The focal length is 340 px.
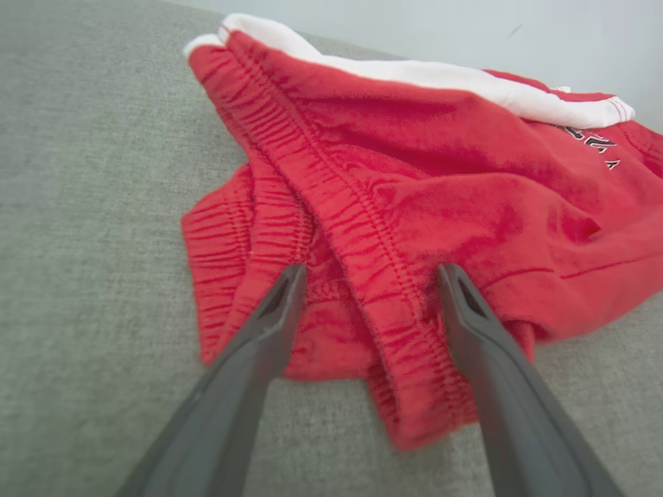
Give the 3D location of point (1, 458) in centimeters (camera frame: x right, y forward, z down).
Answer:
(-6.5, 7.0, 4.2)

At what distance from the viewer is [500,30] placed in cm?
35.7

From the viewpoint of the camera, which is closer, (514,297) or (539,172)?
(514,297)

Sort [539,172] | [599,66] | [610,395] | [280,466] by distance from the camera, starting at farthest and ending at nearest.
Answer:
[599,66]
[539,172]
[610,395]
[280,466]

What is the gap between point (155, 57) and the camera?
5.65 inches

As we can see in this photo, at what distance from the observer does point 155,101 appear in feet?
0.423

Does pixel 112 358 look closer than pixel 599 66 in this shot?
Yes

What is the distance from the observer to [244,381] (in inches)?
2.66

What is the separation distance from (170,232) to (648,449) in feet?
0.528

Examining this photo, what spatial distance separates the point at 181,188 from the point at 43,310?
4.7cm

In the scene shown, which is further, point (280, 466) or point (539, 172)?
point (539, 172)

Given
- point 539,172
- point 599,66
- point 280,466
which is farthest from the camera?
point 599,66

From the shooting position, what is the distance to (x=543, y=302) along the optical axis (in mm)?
93

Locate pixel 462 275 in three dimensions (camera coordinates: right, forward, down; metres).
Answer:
(0.036, 0.091, 0.008)

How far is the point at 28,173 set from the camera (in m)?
0.103

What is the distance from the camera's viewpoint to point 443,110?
0.117m

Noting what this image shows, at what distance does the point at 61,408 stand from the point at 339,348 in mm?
62

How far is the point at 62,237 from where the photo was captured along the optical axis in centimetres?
9.5

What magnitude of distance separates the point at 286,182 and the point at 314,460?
0.250 feet

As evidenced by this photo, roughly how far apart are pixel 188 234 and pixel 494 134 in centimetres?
11.2

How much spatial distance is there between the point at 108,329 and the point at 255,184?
0.176 ft

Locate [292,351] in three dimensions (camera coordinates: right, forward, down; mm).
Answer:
(-10, 90, 27)

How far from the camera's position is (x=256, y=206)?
104mm
